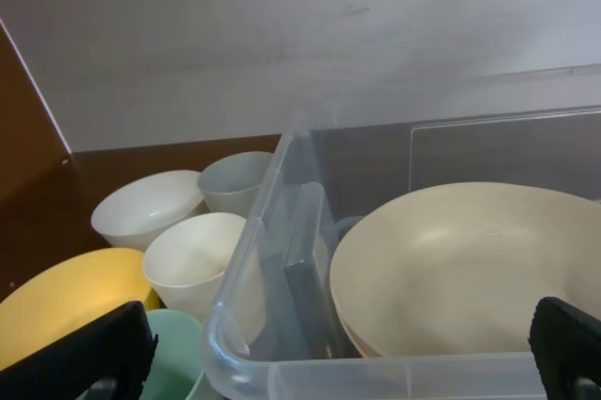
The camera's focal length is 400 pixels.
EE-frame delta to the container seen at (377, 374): Right 11 mm, down 43 mm, forward 18 mm
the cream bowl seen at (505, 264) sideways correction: Right 124 mm
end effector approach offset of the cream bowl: 177 mm
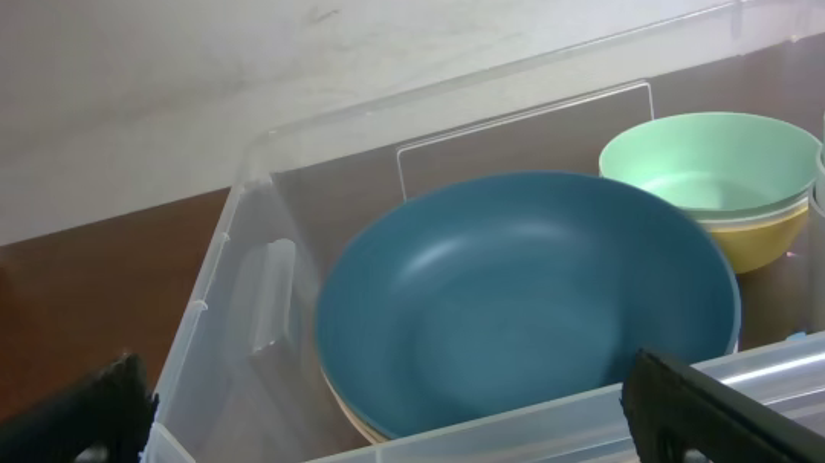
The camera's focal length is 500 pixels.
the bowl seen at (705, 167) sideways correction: Right 228 mm
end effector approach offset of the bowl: 264 mm
